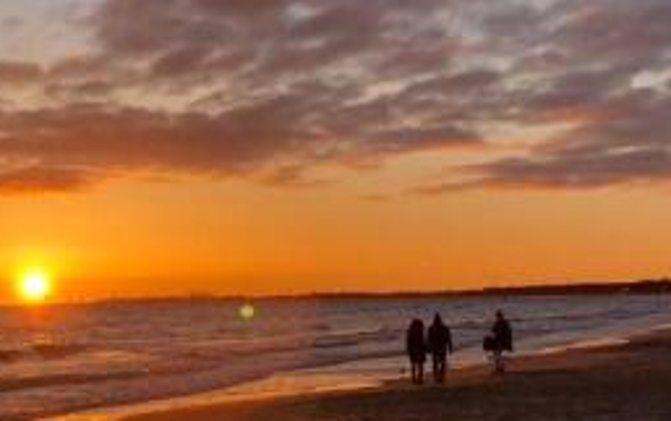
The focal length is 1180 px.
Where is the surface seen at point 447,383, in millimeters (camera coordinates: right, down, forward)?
(3627, 5675, 39255)

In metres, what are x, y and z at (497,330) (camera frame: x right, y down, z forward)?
(5.70, 4.35, 43.29)

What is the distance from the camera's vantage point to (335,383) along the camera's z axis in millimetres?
43289

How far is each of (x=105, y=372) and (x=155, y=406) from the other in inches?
743

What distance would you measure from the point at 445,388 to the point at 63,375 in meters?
22.2

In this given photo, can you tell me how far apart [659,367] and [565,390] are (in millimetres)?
10123

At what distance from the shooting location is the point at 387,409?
3049cm

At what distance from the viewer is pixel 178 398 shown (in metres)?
39.4

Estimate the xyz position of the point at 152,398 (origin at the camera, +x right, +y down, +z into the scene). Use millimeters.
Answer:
(-6236, 6466, 39806)

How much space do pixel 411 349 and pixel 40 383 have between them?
16928 millimetres

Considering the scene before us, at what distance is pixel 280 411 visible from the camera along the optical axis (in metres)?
31.2

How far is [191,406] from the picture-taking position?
115 feet

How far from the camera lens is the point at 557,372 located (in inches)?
1677

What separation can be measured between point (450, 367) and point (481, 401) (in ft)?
59.0

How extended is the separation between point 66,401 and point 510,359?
2193cm

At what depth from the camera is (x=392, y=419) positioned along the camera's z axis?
27808mm

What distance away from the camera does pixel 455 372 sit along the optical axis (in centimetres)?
4519

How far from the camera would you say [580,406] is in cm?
2975
